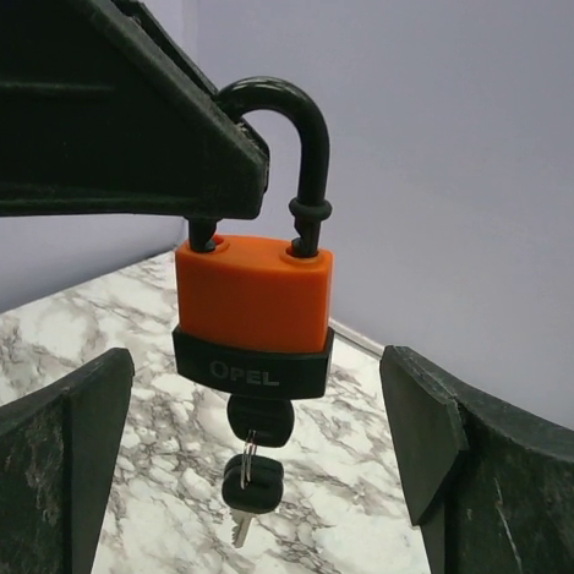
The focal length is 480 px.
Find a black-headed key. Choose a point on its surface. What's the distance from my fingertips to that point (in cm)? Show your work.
Where the fingertips would meet: at (256, 355), depth: about 14.9 cm
Black-headed key: at (253, 495), depth: about 16.3 cm
Ahead = object depth - fingertip depth = 16.3 - 14.9 = 1.4 cm
Right of the fingertips: about -0.2 cm
Down from the fingertips: about 4.9 cm
Distance = sqrt(ahead^2 + right^2 + down^2) = sqrt(1.4^2 + (-0.2)^2 + 4.9^2) = 5.1 cm
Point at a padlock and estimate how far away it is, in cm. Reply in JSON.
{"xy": [253, 335], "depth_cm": 12.7}
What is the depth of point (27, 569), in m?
0.08
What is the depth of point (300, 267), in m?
0.12
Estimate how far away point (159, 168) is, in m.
0.10
